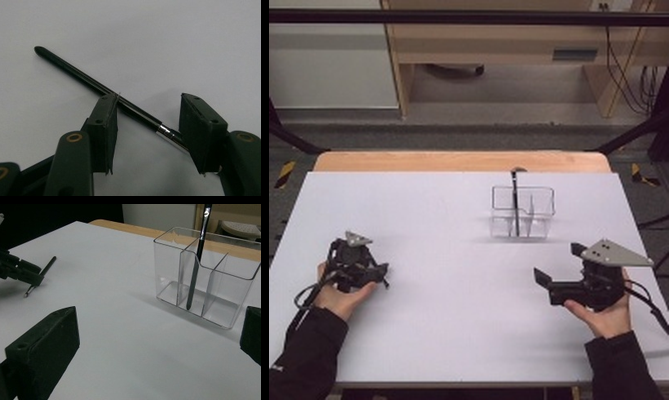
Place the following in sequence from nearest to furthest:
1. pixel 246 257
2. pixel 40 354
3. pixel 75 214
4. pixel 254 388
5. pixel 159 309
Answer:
pixel 40 354 < pixel 254 388 < pixel 246 257 < pixel 159 309 < pixel 75 214

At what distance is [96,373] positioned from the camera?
21.6 cm

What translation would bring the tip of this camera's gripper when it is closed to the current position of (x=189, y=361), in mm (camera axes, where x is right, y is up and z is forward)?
(55, -65, 98)

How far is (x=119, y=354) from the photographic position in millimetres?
229

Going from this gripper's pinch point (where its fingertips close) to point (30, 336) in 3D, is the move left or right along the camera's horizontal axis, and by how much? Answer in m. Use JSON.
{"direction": "left", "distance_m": 0.053}

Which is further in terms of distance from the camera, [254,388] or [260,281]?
[260,281]

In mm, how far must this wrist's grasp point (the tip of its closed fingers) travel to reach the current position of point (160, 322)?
152

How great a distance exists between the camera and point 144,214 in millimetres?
1616

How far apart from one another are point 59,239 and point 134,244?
0.240 meters

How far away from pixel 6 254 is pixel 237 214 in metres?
1.409

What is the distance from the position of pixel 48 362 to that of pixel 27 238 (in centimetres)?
128.9

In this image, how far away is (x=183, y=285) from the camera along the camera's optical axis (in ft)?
0.790

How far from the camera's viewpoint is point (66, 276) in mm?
386

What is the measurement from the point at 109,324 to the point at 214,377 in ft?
0.510

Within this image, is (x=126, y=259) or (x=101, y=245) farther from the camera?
(x=101, y=245)

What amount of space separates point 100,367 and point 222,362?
5.76 inches

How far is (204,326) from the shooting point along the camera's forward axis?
243mm

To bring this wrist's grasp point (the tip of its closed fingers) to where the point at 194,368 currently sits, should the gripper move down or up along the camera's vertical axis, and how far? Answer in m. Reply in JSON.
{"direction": "down", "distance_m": 0.071}

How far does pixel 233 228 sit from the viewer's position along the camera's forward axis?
1582 millimetres

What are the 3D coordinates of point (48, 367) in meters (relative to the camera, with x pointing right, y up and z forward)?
(-0.030, -0.024, 0.068)

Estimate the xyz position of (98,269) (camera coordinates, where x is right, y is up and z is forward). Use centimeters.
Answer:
(-6.9, 7.0, 38.9)

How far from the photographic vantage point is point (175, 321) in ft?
0.843

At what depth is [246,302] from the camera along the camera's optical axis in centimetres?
26.5

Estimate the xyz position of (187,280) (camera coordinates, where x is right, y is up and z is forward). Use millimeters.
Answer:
(75, 29, 230)

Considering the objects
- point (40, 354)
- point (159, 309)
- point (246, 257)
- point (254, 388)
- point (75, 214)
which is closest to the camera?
point (40, 354)

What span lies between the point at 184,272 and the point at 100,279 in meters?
0.187

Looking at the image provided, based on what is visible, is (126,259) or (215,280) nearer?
(215,280)
